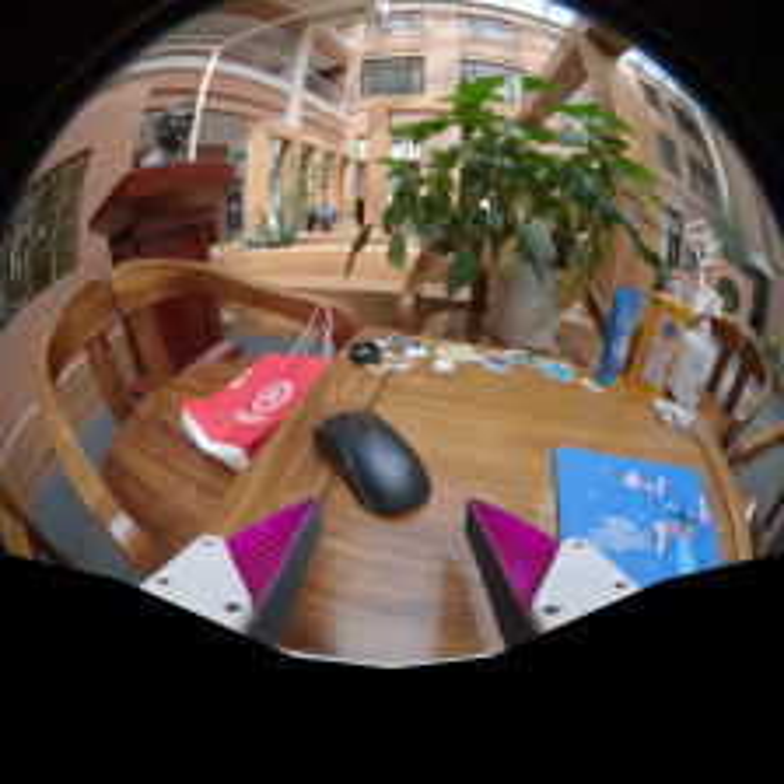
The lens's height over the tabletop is 204 millimetres.
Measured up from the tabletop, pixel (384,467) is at 27 millimetres.
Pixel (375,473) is 24 millimetres above the tabletop.
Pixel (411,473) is 22 millimetres above the tabletop.
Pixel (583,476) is 0 millimetres above the tabletop.
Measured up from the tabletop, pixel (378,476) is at 24 millimetres.
